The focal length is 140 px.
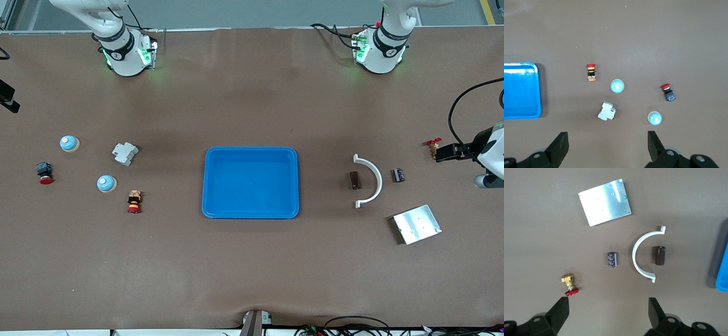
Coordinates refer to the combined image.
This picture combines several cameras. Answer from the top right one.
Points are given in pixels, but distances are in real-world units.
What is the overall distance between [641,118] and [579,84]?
0.35 meters

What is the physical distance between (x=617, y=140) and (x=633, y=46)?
0.46 m

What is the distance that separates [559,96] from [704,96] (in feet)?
2.29

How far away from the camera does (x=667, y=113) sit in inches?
25.73

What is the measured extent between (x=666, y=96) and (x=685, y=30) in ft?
1.03

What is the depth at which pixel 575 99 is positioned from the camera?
0.65m

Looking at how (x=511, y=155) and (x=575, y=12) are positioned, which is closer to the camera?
(x=575, y=12)

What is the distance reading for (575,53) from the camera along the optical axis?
635 mm

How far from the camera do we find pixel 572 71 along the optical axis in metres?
0.64

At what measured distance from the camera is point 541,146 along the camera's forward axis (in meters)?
0.68

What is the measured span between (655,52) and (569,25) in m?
0.42

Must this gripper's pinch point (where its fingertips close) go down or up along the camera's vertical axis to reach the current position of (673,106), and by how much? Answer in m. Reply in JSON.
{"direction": "down", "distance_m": 0.043}

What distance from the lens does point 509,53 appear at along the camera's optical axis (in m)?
0.64

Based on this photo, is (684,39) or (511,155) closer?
(684,39)

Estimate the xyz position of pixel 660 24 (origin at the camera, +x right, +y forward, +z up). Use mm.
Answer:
(199, 617, 274)

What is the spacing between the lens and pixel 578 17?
0.62 m

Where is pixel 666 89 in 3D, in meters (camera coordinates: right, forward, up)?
(0.225, 0.615, -0.022)

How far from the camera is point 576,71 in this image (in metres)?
0.64

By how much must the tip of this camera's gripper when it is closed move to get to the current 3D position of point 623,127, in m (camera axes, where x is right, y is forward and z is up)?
(0.042, 0.500, -0.151)

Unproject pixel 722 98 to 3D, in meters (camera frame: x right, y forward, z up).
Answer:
(0.508, 0.641, -0.069)

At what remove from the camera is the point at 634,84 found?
25.35 inches

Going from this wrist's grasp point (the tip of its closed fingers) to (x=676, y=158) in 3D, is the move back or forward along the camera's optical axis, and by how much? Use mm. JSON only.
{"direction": "back", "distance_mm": 66}

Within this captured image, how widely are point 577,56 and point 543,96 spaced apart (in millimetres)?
257

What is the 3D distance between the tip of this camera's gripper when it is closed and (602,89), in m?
0.49
